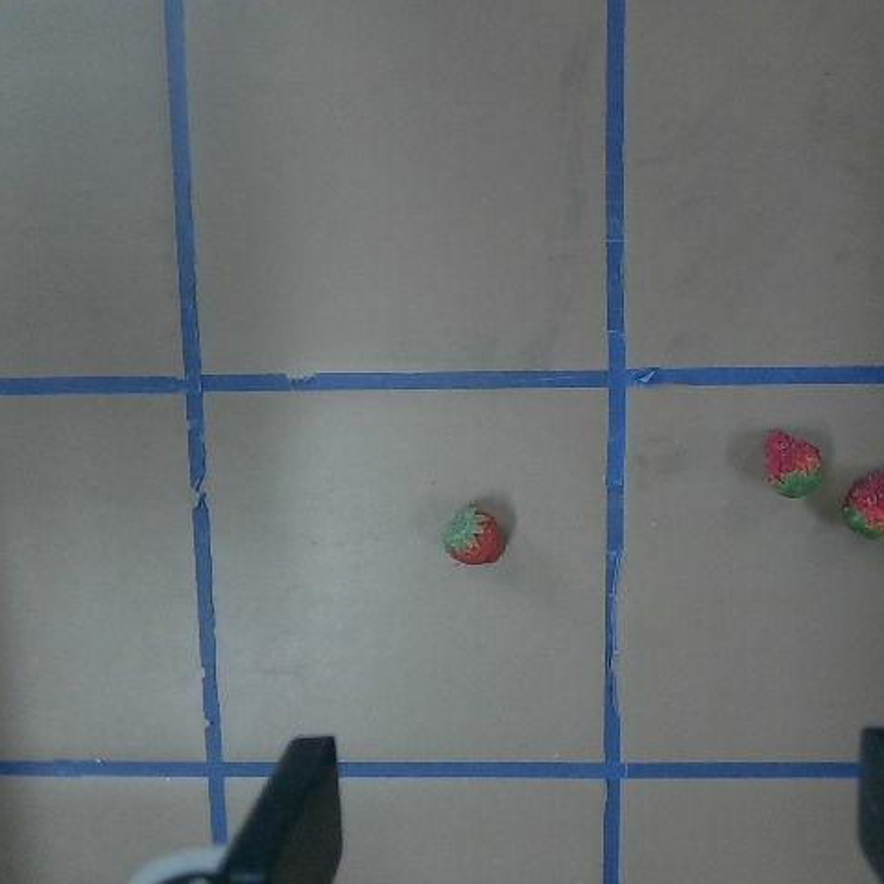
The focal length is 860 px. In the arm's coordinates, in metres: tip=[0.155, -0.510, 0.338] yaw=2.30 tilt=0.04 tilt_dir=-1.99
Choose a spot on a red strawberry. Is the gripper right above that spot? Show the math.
Red strawberry: at (475, 541)
Spot straight below the gripper: (566, 505)
Error right in the image ≈ -0.050 m
Error up in the image ≈ -0.016 m
Image right, in the arm's axes = (cos(yaw), sin(yaw)) = (cos(2.30), sin(2.30)) = (-0.666, 0.746)
Image up, in the arm's axes = (-sin(yaw), cos(yaw)) = (-0.746, -0.666)
Move = error right × image right + error up × image up = -0.050 × (-0.666, 0.746) + (-0.016) × (-0.746, -0.666) = (0.045, -0.027) m
Goal = tip + move = (0.155, -0.510) + (0.045, -0.027) = (0.200, -0.537) m
Distance to move = √(0.045² + (-0.027)²) = 0.052 m
Lined up (within 0.02 m)? 0.052 ≥ 0.02, so no
